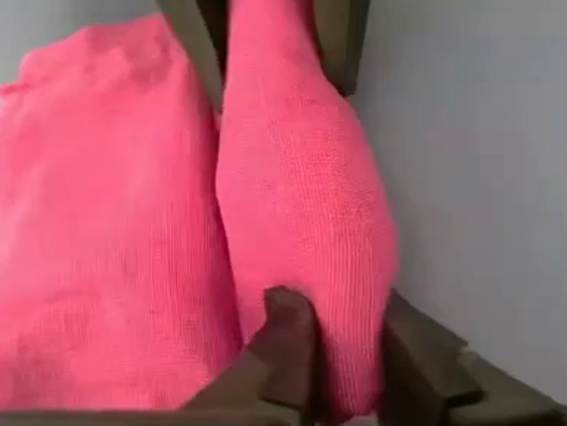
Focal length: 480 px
> Using depth, how far is the spot at (x=437, y=411) from the spot at (x=84, y=138)? No need to be exact.
approx. 12 centimeters
> Measured from the camera, is the spot at (x=36, y=379) farther than the spot at (x=114, y=124)? True or false?
false
> Depth ordering question: the spot at (x=483, y=37) in front of the spot at (x=390, y=293) relative to the camera? True or false?
false
